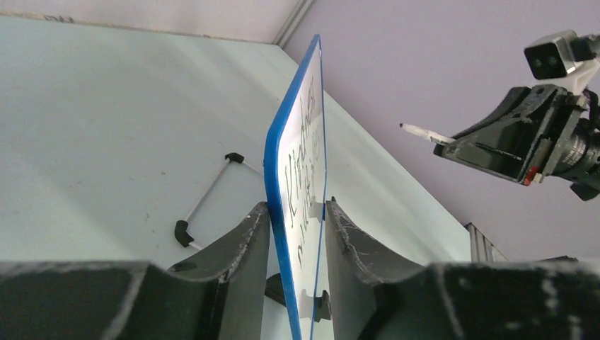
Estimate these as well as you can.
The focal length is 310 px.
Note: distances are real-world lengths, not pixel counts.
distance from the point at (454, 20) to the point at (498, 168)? Somewhere around 507 mm.
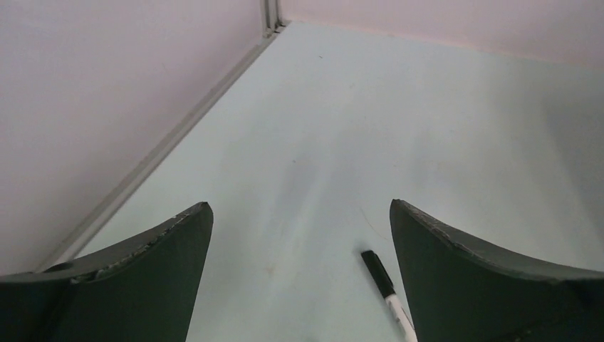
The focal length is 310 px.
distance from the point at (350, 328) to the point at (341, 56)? Somewhere around 397 mm.
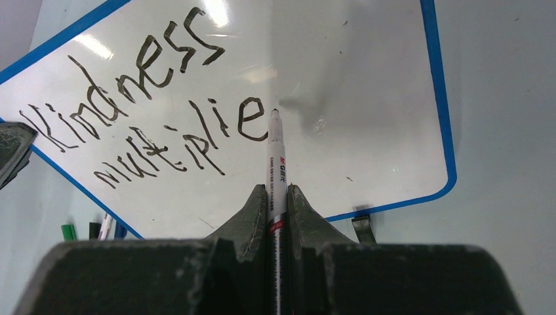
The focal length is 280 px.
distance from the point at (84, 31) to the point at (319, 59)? Somewhere around 138 mm.
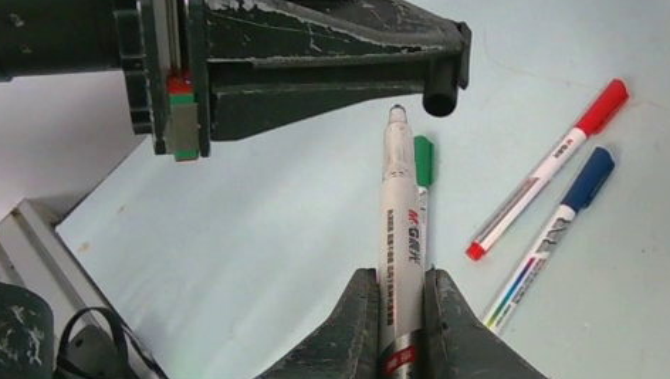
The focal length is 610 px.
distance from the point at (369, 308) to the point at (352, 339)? Somewhere around 16 mm.
